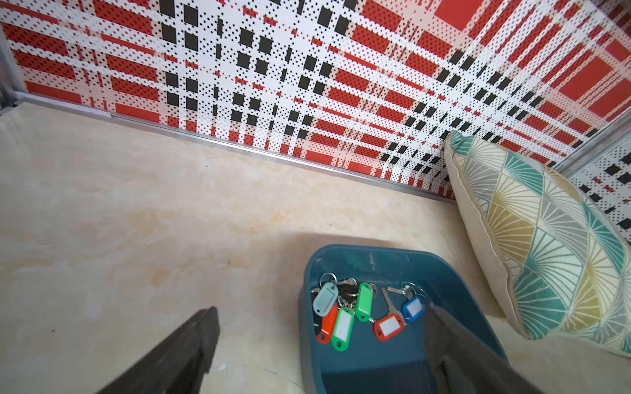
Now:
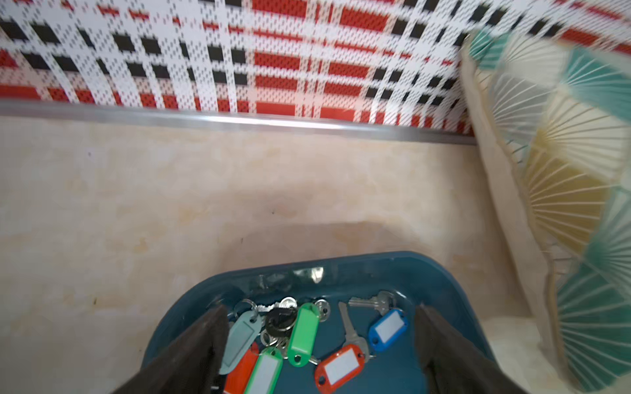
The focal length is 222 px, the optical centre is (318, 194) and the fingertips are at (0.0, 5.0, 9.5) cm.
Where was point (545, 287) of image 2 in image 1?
[507, 284]
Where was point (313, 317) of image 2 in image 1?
[369, 291]
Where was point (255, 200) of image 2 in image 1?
[318, 215]
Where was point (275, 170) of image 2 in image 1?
[328, 198]
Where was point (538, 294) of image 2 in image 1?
[503, 289]
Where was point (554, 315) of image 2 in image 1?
[513, 298]
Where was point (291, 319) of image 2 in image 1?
[355, 291]
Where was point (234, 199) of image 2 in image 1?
[305, 212]
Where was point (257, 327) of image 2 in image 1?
[335, 293]
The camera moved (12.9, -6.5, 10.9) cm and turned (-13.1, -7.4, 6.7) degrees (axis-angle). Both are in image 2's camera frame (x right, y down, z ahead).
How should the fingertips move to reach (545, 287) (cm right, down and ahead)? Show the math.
In image 1: (507, 284)
Lens distortion: small
With the camera's turn undone = (507, 284) rotated by (13.1, 7.4, -6.7) degrees = (557, 211)
Parallax in y = 211 - 287 = -76 px
Pixels from centre = 211 - 194 = 17 px
Depth = (focal length × move down - pixels from centre × move ahead) / parallax = (222 × (-6.5) - 17 × 10.9) / (-76) = (-1443 - 185.3) / (-76) = -1628.3 / (-76) = 21.4 cm
Right of the camera ≈ 22.0 cm
Down from the camera ≈ 8.4 cm
From the fingertips = (right, down, depth) - fingertips = (22.0, 8.4, 21.4) - (0.0, 5.0, 9.5) = (22.0, 3.4, 11.9) cm
Between the fingers? no
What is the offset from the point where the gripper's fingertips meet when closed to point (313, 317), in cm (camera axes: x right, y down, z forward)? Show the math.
In image 1: (369, 291)
Lens distortion: small
With the camera's turn undone = (369, 291) rotated by (13.1, 7.4, -6.7) degrees = (404, 230)
Parallax in x = 404 - 313 = 91 px
Pixels from centre = 404 - 318 = 86 px
Depth = (focal length × move right - pixels from centre × move ahead) / parallax = (222 × 12.9 - 86 × 10.9) / 91 = (2863.8 - 937.4) / 91 = 1926.4 / 91 = 21.2 cm
Right of the camera ≈ -0.5 cm
Down from the camera ≈ 11.1 cm
From the fingertips = (right, down, depth) - fingertips = (-0.5, 11.1, 21.2) - (0.0, 5.0, 9.5) = (-0.5, 6.1, 11.7) cm
Between the fingers? no
